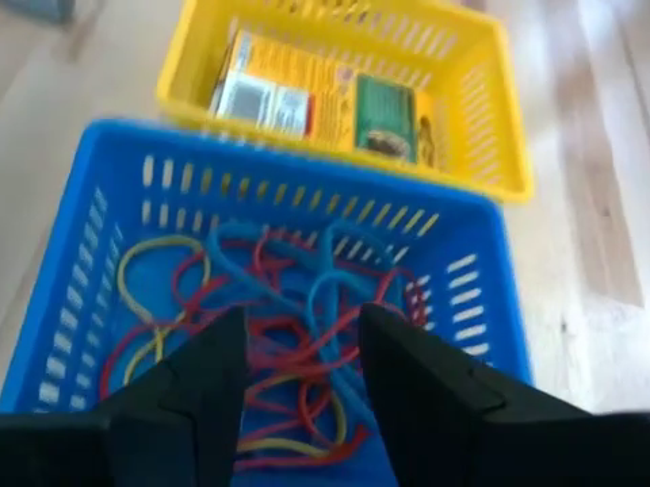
How much more forward travel do the fingers need to be level with the blue basket near (161, 181) (centimetres)?
Answer: 6.3
Before approaching the yellow basket near (425, 45), how far must I move horizontally and vertically to be lined up (centimetres)?
Answer: right: 7.4, up: 7.8
Vertically, in the tool's frame, how far is it from the tool tip's line to the blue basket near (161, 181) (centimetres)?
Answer: up: 2.3
